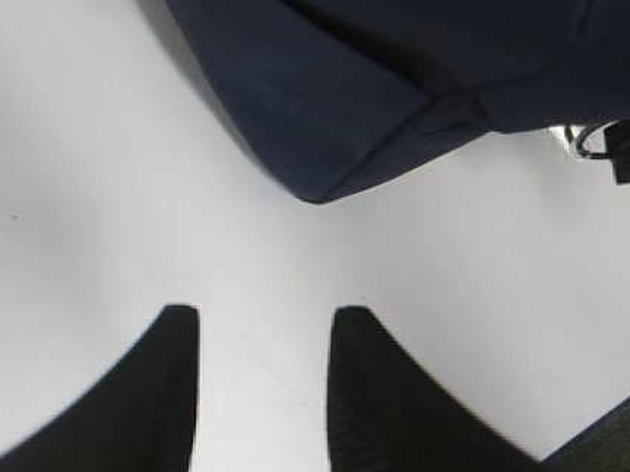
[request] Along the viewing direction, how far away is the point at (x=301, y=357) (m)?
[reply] Roughly 0.347 meters.
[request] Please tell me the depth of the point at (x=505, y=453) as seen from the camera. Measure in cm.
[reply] 7.9 centimeters or so.
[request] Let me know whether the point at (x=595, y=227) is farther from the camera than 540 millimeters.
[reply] no
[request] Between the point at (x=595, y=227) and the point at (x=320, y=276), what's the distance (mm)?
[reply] My estimate is 156 millimeters.
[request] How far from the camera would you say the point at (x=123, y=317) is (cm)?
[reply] It's roughly 32.5 centimeters from the lens.
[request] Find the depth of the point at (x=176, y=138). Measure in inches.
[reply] Close to 13.4 inches.
